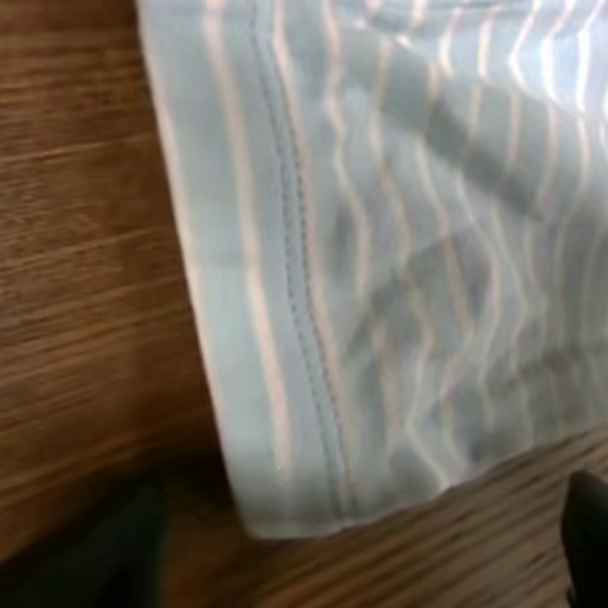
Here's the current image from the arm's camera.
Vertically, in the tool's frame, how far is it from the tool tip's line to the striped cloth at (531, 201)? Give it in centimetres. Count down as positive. -4
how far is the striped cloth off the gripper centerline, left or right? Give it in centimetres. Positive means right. 4
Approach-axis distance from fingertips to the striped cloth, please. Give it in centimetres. 6
